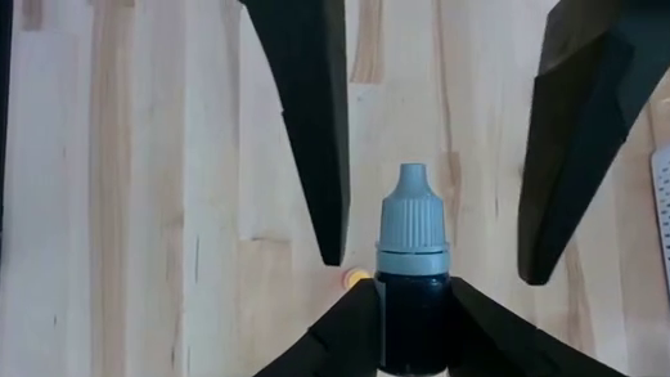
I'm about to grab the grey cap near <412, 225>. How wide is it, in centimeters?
Looks like 1.4 cm.
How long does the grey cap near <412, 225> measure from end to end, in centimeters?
I'd say 2.6 cm.
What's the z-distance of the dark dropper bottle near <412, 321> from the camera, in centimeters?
9.2 cm, roughly.
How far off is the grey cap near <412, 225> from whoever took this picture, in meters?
It's 0.093 m away.
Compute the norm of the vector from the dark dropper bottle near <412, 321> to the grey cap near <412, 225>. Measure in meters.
Roughly 0.021 m.
